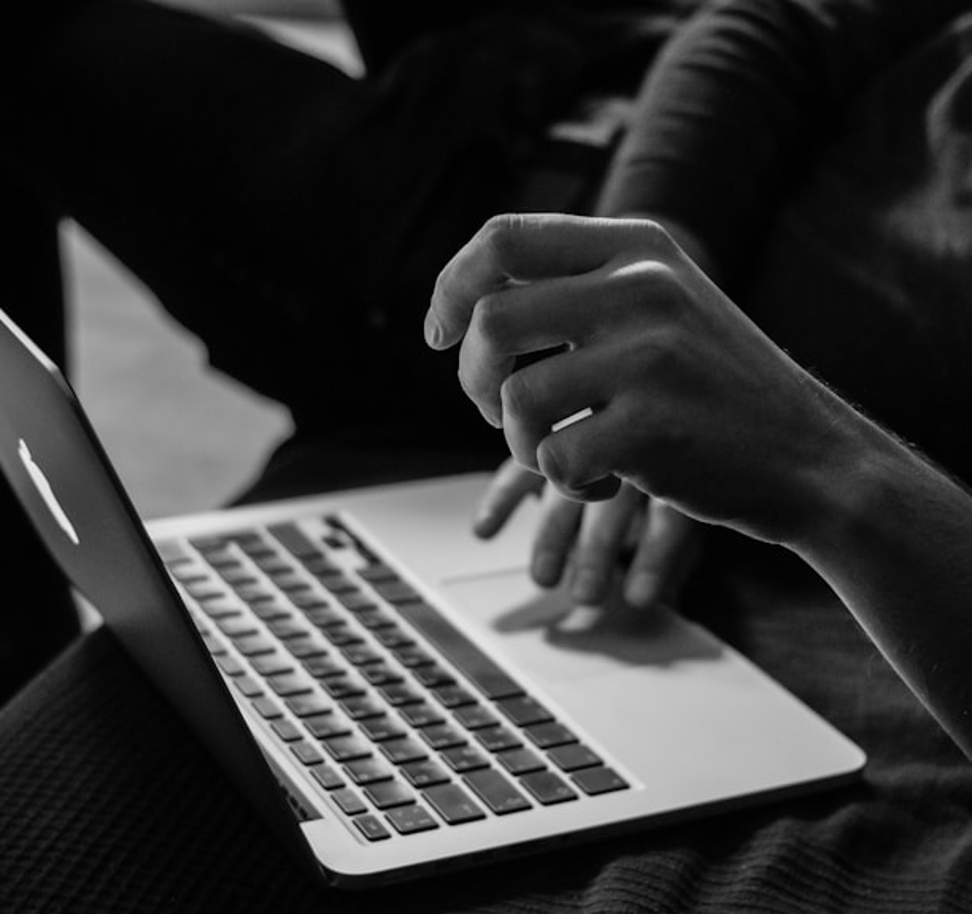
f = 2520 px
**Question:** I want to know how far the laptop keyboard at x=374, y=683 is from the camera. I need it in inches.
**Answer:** approx. 47.5 in

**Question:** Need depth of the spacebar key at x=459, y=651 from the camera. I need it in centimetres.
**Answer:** approx. 124.6 cm

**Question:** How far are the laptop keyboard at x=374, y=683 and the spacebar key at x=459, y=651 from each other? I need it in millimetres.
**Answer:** approx. 57 mm

